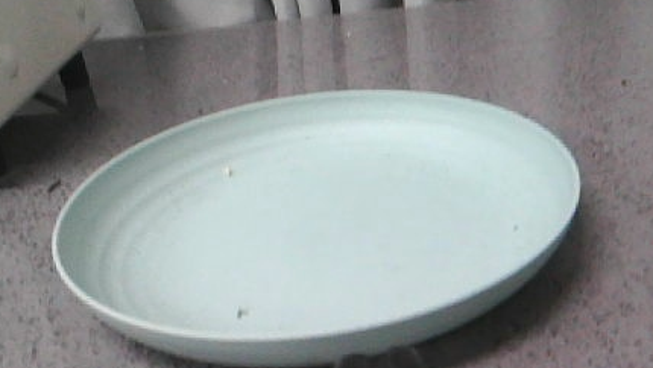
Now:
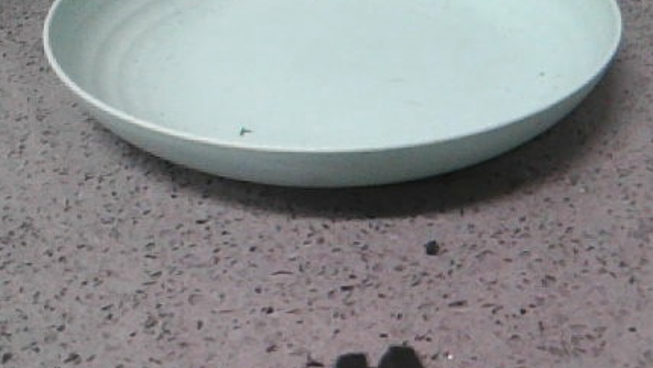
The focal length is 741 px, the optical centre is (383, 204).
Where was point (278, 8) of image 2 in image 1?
[269, 186]
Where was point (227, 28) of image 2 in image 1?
[222, 210]
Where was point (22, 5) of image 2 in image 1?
[32, 207]
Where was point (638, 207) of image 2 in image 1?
[616, 354]
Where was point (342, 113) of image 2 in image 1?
[332, 285]
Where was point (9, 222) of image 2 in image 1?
out of view
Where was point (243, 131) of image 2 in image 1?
[240, 313]
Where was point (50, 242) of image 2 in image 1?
out of view
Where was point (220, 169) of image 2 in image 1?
[219, 357]
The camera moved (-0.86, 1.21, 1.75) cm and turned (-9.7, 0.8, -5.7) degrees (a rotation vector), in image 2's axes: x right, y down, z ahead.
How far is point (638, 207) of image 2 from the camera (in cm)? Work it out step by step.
In image 1: (616, 354)
Lens distortion: small
With the camera's turn undone = (616, 354) rotated by (9.7, -0.8, 5.7) degrees = (590, 248)
Disparity in x = 590 - 638 = -48 px
Pixels from centre = 590 - 383 = 207 px
Depth = (focal length × move right - pixels from centre × move ahead) / disparity = (741 × (-0.86) - 207 × 1.75) / (-48) = (-637.26 - 362.25) / (-48) = -999.51 / (-48) = 20.8 cm
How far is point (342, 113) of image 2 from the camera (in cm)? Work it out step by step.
In image 1: (332, 285)
Lens distortion: small
With the camera's turn undone = (332, 285) rotated by (9.7, -0.8, 5.7) degrees = (320, 153)
Disparity in y = 153 - 113 = 40 px
Pixels from centre = 153 - 204 = -51 px
Depth = (focal length × move down - pixels from centre × move ahead) / disparity = (741 × 1.21 - (-51) × 1.75) / 40 = (896.61 - (-89.25)) / 40 = 985.86 / 40 = 24.6 cm
